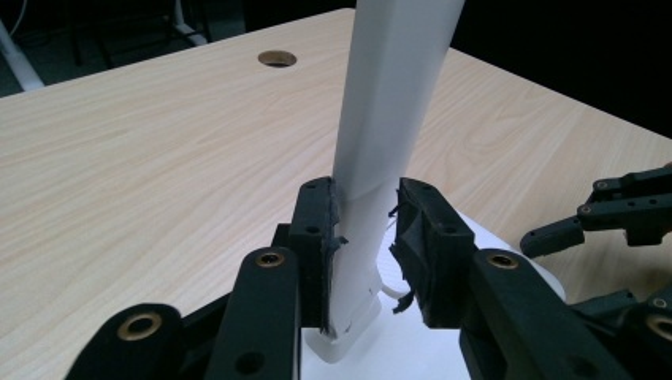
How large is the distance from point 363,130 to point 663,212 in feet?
0.696

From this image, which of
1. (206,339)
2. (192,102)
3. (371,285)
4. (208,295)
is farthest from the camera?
(192,102)

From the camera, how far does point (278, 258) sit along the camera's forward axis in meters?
0.072

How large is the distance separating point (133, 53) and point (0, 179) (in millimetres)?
1631

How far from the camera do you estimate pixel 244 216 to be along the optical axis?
254 mm

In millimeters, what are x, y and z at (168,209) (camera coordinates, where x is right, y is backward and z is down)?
(-122, -250, 14)

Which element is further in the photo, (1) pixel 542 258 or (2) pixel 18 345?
(1) pixel 542 258

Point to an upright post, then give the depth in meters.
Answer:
(360, 244), 0.134 meters

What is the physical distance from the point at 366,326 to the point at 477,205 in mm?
159

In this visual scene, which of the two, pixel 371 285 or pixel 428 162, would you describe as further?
pixel 428 162

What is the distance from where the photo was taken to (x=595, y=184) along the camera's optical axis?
9.20 inches

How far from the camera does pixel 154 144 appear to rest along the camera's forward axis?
29.7 centimetres

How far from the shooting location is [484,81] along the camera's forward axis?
18.20 inches

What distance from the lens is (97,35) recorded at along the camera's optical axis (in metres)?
1.197

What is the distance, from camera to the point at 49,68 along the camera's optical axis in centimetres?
143.8

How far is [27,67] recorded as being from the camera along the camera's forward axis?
135.4 centimetres

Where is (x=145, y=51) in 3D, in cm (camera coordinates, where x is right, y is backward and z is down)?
(-90.3, -161.5, -65.8)

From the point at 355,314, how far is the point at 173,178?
0.186 meters
